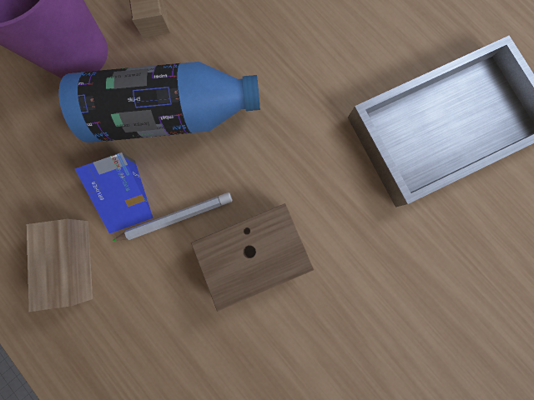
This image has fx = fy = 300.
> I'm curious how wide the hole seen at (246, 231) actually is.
around 6 mm
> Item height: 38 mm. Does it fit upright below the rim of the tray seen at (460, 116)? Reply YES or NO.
NO
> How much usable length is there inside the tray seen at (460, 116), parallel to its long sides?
around 150 mm
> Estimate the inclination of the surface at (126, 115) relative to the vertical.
around 47°
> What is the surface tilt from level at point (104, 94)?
around 9°
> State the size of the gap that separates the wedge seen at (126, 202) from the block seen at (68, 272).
around 16 mm
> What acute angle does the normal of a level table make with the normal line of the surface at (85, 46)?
around 82°
